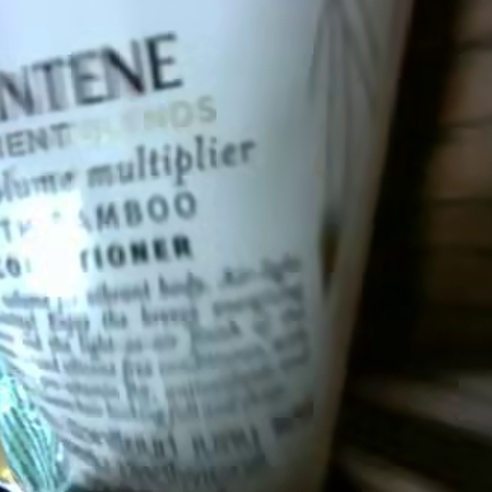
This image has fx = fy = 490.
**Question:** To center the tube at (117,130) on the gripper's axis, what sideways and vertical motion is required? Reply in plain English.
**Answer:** To line the gripper up with the tube at (117,130), it should move 0.9cm left and 6.2cm up.

